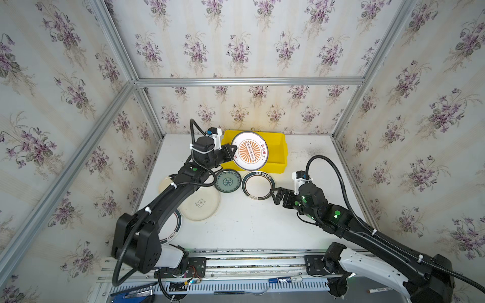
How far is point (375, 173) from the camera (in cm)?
94.7
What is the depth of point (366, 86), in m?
0.993
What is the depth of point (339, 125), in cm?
122.7
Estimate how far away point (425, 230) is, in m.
0.692
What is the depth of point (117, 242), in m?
0.420
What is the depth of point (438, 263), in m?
0.419
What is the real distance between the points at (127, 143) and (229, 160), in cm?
58.4
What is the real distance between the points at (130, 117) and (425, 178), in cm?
131.4
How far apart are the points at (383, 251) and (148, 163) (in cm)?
115.5
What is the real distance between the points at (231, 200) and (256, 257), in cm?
28.5
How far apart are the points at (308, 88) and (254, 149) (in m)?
0.533
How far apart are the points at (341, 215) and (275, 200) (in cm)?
21.7
